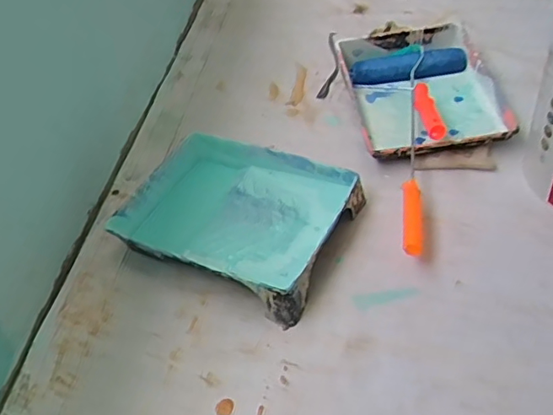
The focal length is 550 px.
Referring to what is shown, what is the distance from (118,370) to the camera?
0.76 m

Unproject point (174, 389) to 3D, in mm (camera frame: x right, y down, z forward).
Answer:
(-136, 244, 737)

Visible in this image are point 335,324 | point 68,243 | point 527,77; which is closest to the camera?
point 335,324

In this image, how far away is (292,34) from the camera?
1243 millimetres

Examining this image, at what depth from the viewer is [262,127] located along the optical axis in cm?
107.4

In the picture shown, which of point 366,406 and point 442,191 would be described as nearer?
point 366,406

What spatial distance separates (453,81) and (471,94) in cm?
5.2

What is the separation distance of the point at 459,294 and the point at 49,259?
2.035 feet

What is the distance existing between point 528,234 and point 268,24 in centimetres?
79.3

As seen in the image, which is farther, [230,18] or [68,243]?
[230,18]

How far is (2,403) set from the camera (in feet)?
2.43

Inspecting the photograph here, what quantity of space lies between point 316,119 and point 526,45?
484 mm

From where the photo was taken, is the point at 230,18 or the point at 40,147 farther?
the point at 230,18

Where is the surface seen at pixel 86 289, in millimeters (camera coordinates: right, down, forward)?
(-299, 129, 863)

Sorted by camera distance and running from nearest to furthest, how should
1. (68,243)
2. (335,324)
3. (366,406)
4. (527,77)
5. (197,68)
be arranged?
1. (366,406)
2. (335,324)
3. (68,243)
4. (527,77)
5. (197,68)

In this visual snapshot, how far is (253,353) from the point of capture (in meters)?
0.76

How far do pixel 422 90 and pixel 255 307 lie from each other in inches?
19.55

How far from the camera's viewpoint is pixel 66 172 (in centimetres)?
93.9

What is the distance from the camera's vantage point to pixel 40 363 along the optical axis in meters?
0.78

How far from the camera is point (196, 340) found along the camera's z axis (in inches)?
30.82

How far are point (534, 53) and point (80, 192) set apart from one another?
3.056ft

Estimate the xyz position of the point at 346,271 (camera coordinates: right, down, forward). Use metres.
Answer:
(0.103, 0.094, 0.815)

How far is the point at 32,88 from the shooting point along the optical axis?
35.58 inches
